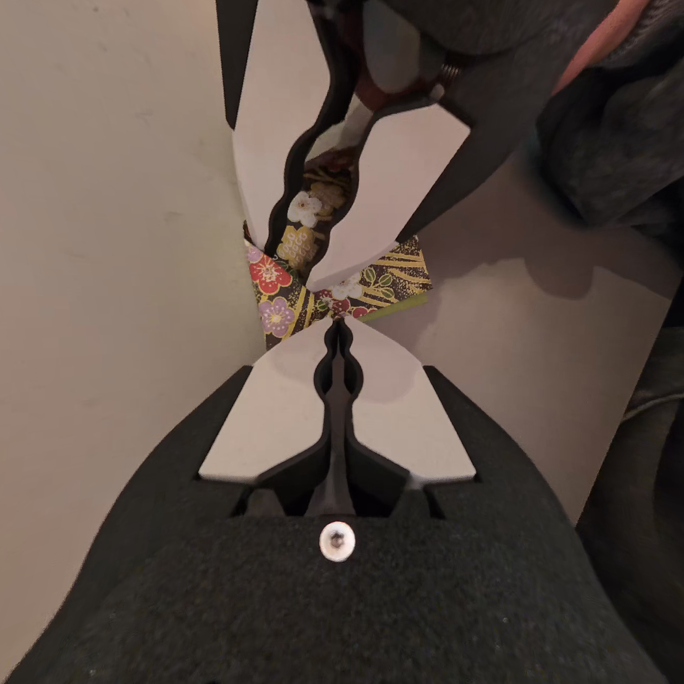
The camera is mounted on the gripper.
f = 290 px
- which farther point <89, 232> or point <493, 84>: Point <89, 232>
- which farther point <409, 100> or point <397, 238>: Point <397, 238>
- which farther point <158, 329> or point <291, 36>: Point <158, 329>
